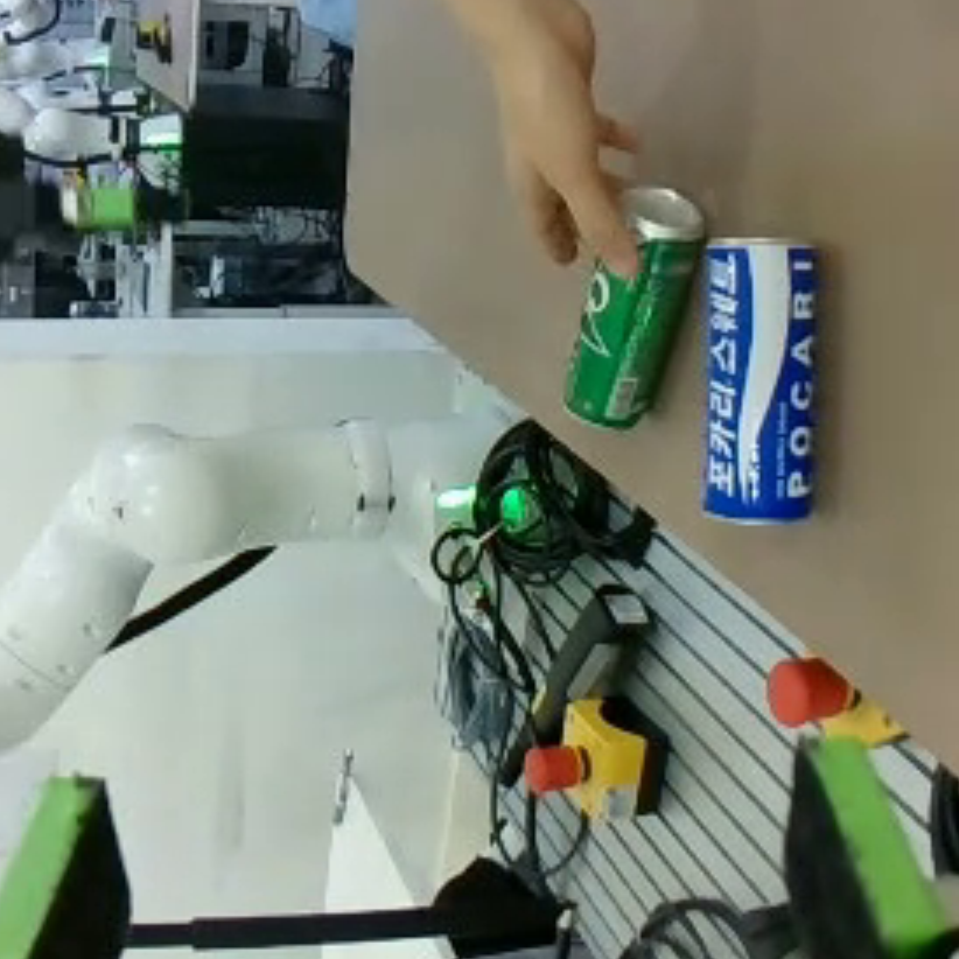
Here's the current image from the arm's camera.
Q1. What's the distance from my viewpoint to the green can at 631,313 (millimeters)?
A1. 683 mm.

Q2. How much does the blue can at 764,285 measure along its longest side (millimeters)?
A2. 131 mm.

